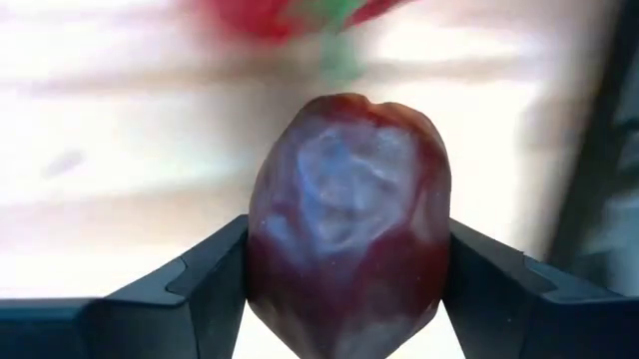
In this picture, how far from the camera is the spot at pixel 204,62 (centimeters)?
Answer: around 10.9 centimeters
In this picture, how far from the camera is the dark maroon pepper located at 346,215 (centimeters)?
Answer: around 7.4 centimeters
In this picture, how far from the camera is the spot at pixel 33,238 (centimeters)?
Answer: around 12.1 centimeters
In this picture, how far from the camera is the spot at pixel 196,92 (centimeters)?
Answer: around 11.3 centimeters
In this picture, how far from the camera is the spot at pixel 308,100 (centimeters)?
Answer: around 12.1 centimeters
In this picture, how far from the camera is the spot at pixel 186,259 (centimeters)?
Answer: around 7.3 centimeters
